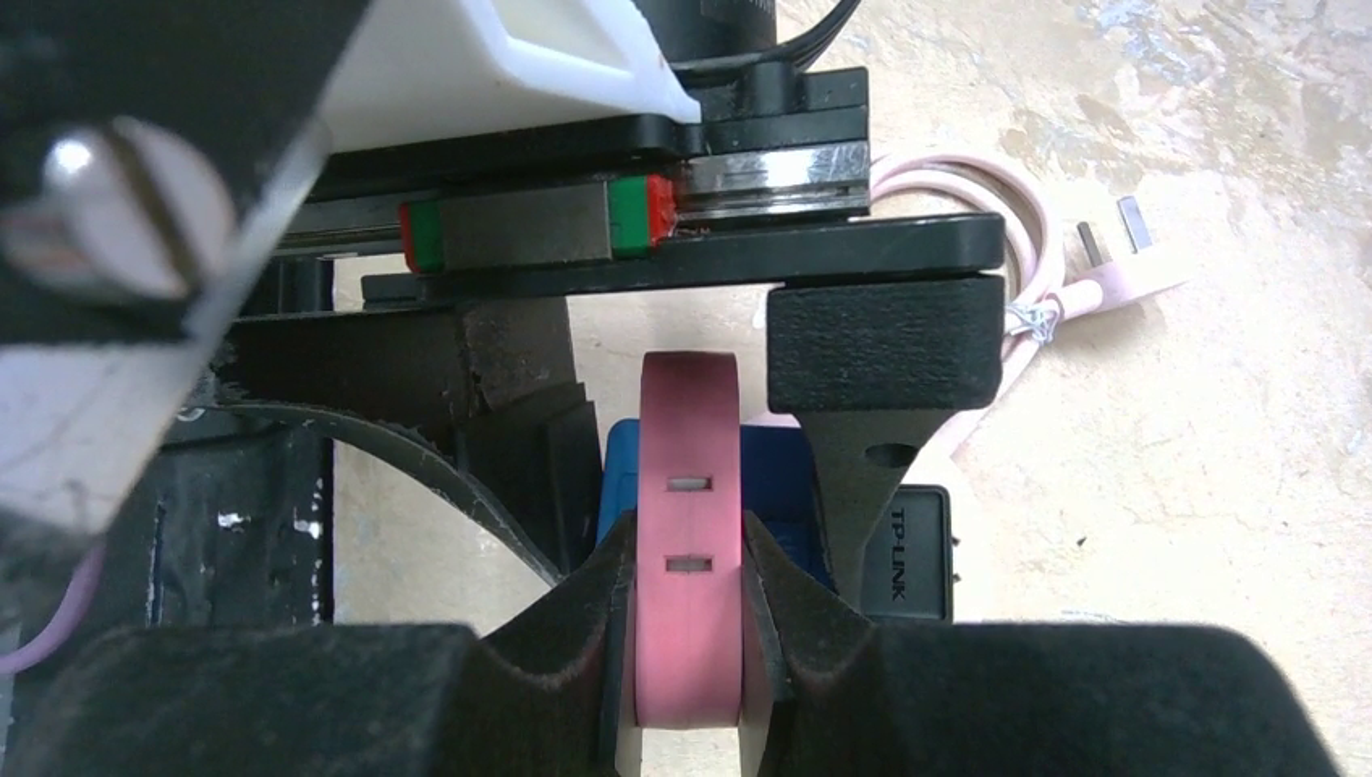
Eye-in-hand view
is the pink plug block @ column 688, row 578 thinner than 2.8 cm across Yes.
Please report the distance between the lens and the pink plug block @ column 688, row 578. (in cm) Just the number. 10.7
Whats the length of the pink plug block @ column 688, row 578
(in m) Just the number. 0.060
